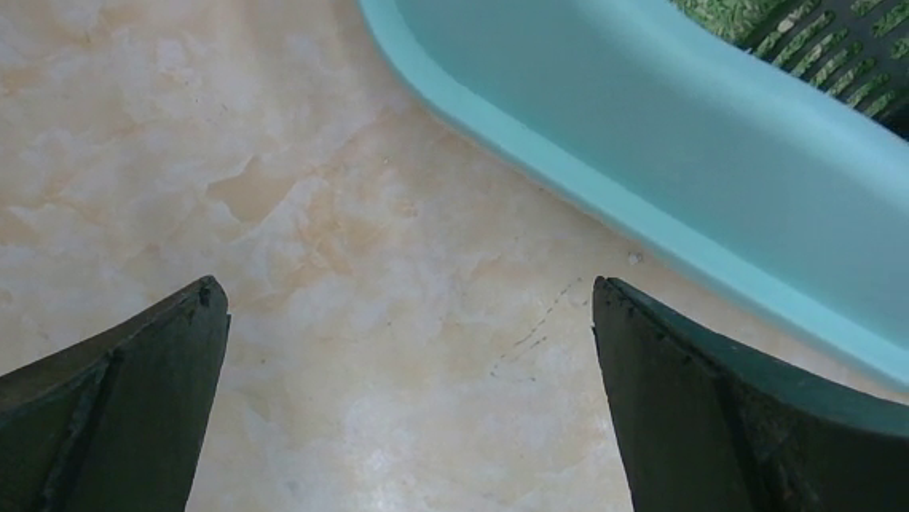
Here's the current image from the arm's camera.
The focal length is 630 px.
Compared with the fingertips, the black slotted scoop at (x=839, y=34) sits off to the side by 230 mm to the right.
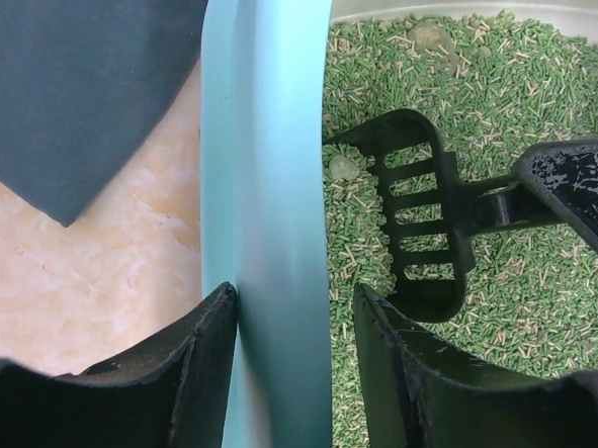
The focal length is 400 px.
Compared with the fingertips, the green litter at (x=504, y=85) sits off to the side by 130 mm to the right.
